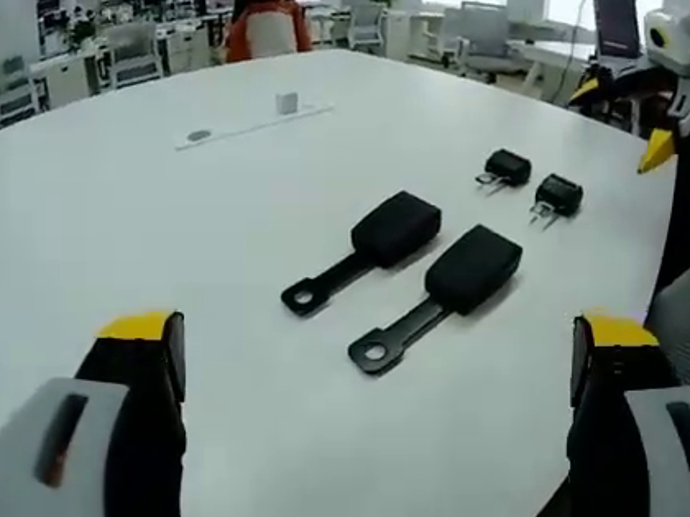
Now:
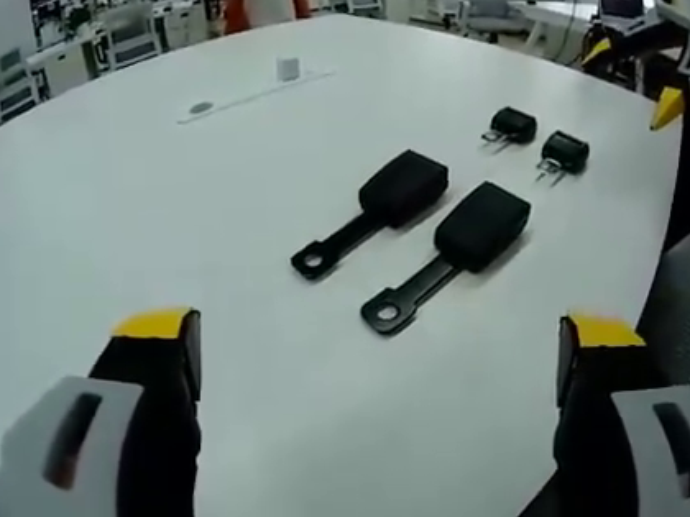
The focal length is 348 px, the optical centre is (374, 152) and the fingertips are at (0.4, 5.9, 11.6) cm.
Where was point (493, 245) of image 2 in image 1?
[484, 287]
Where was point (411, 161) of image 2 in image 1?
[404, 202]
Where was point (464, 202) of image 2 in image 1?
[455, 245]
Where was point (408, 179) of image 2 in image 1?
[400, 220]
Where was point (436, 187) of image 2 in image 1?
[428, 229]
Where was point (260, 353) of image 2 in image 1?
[246, 383]
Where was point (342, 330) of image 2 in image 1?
[329, 368]
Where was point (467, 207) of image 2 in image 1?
[458, 250]
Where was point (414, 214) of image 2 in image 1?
[406, 255]
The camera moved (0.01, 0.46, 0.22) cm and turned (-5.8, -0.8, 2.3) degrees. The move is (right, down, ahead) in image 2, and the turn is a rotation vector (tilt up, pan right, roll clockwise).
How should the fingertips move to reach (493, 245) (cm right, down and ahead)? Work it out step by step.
Match in image 1: (484, 287)
Lens distortion: too large to triangulate
Depth ≈ 23.6 cm
Right of the camera ≈ 8.7 cm
Down from the camera ≈ 6.8 cm
From the fingertips = (right, down, depth) - fingertips = (8.7, 6.8, 23.6) - (0.4, 5.9, 11.6) = (8.3, 0.9, 12.0) cm
Would the fingertips close on that exact spot? no
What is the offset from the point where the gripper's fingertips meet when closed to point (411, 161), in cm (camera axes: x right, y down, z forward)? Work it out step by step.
Match in image 1: (404, 202)
Lens distortion: small
With the camera's turn undone = (404, 202) rotated by (5.8, 0.8, -2.3) degrees = (410, 165)
Disparity in y = 165 - 161 = 4 px, too small to triangulate
Depth ≈ 31.5 cm
Right of the camera = (x - centre x) · depth / focal length = (411 - 374) · 31.5 / 348 = 3.3 cm
Down from the camera = (y - centre y) · depth / focal length = (161 - 152) · 31.5 / 348 = 0.8 cm
From the fingertips = (right, down, depth) - fingertips = (3.3, 0.8, 31.5) - (0.4, 5.9, 11.6) = (2.9, -5.1, 19.9) cm
Would the fingertips close on that exact spot? no
